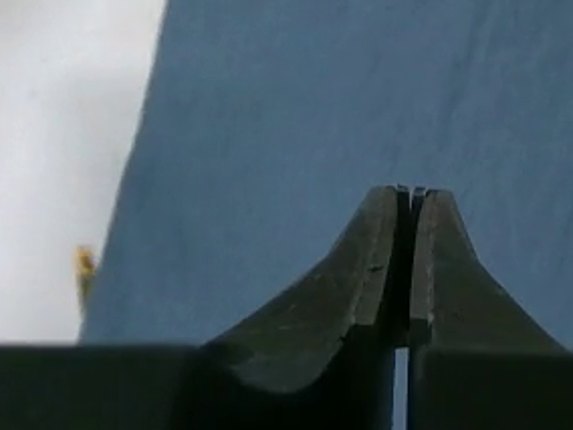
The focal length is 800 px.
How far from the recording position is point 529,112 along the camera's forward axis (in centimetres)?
42.3

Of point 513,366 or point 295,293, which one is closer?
point 513,366

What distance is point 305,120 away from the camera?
52.1cm

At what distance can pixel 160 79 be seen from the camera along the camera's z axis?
0.62 meters

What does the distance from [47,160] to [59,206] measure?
0.04 meters

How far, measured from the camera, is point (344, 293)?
96mm

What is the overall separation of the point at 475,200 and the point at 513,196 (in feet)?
0.08

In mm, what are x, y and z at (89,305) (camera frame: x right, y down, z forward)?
(-141, 65, 639)

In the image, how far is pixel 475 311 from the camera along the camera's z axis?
8.7 cm

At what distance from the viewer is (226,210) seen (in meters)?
0.56

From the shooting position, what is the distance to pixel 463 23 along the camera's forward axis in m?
0.45

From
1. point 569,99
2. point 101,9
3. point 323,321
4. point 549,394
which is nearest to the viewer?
point 549,394

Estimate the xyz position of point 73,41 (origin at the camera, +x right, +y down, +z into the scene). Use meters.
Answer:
(-0.177, -0.148, 0.699)

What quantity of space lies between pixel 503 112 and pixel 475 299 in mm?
362

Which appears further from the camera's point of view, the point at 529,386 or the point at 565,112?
the point at 565,112

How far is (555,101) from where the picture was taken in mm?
413

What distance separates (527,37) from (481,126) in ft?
0.19
